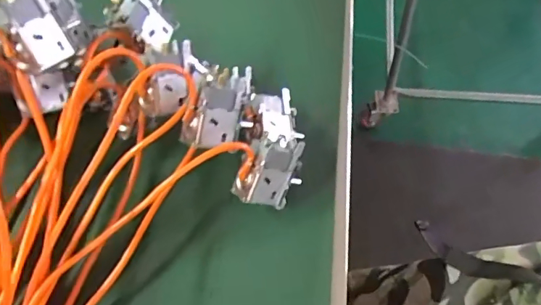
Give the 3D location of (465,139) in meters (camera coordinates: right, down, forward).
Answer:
(0.567, -0.039, 1.325)

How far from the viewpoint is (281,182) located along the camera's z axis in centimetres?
34.7

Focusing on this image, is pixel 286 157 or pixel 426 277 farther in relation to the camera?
pixel 426 277

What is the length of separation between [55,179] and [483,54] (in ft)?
4.765

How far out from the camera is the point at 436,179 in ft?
4.389

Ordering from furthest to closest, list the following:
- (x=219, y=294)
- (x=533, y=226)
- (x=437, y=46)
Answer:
(x=437, y=46) → (x=533, y=226) → (x=219, y=294)

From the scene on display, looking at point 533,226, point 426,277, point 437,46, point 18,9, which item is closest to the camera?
point 18,9

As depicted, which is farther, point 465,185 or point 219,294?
point 465,185

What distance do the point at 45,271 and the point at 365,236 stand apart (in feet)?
3.744

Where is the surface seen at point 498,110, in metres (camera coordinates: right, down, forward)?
(0.660, -0.123, 1.318)

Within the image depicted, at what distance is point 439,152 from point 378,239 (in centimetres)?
31.2

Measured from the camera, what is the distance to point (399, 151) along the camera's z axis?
1.344 m

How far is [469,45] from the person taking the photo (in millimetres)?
1453

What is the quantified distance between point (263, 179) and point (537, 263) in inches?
9.95

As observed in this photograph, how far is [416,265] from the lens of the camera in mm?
462

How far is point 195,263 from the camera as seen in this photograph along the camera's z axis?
343 mm

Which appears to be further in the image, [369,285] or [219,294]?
[369,285]

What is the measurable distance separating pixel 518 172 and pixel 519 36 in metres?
0.466

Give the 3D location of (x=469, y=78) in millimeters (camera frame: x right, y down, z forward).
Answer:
(625, -231, 1428)

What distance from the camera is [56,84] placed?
0.366 meters

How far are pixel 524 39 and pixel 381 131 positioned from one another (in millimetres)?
584

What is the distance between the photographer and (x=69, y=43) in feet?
1.037

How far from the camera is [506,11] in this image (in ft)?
4.786
